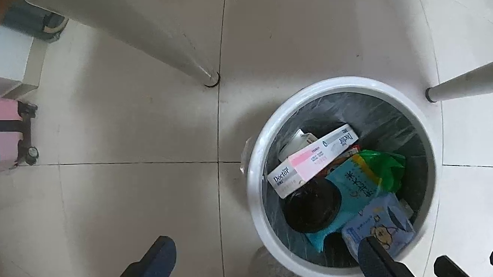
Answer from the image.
With pixel x increasing to the right, is the image centre's x minus the light-blue cartoon packet at column 380, row 228's x-coordinate positive or negative?
(1) positive
(2) negative
Answer: 2
Should the camera swing left or right to bring the green bag at column 383, row 161 toward the centre of the view?
(1) left
(2) right
Answer: 2
Where would the green bag at column 383, row 161 land, top or bottom, once the image is given a quarter-turn counterclockwise?
(1) top
(2) bottom
Answer: 1
